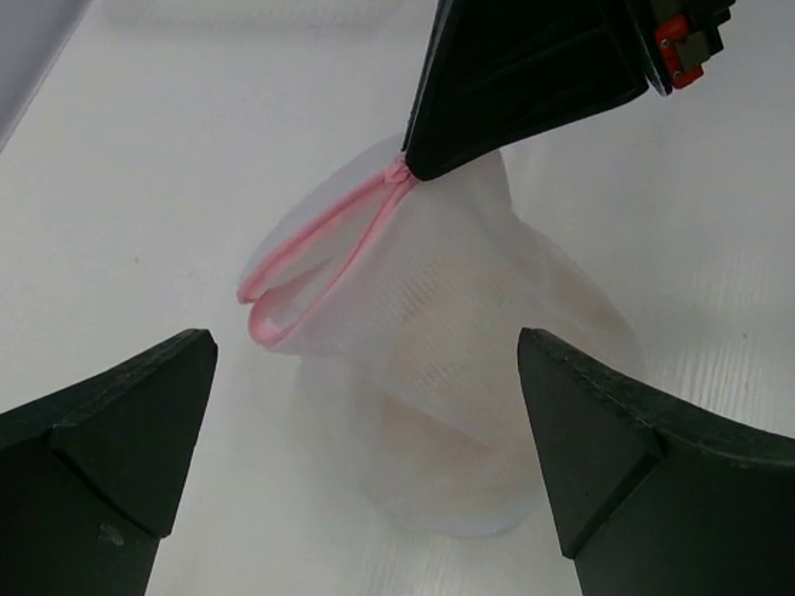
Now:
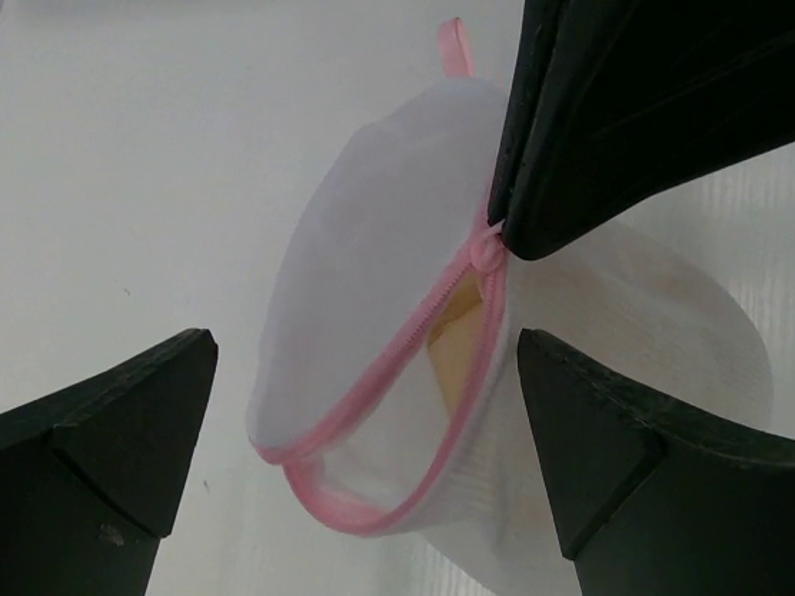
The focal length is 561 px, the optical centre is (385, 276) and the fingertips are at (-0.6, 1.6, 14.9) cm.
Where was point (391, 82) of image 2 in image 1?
[397, 120]
